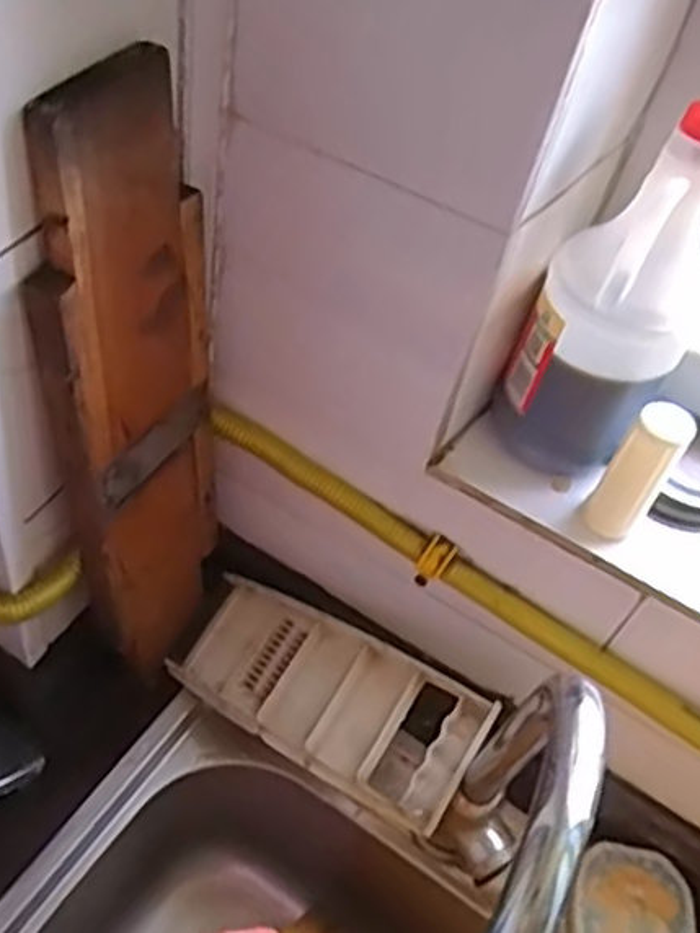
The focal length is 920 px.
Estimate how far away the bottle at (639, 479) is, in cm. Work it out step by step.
Endpoints: (678, 405), (596, 536)
Physical size: about 8.8 cm
Size in the image = sqrt((678 - 596)^2 + (536 - 405)^2) = 155 px
Distance from the camera = focal length * physical size / size in the image = 920 * 8.8 / 155 = 52.2 cm
